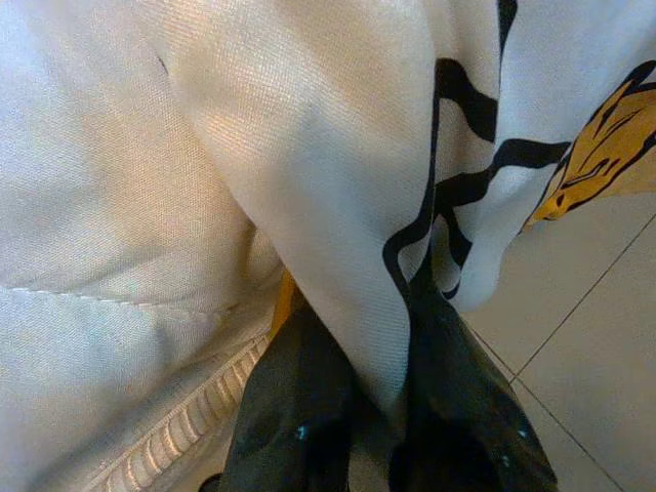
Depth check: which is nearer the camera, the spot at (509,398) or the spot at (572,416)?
the spot at (509,398)
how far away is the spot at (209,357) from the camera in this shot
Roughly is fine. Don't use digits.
ninety-eight millimetres
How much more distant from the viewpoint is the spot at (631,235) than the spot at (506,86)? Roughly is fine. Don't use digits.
six hundred seventy-two millimetres
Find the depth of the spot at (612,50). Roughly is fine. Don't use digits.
seventy-nine millimetres
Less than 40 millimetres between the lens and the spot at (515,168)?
no
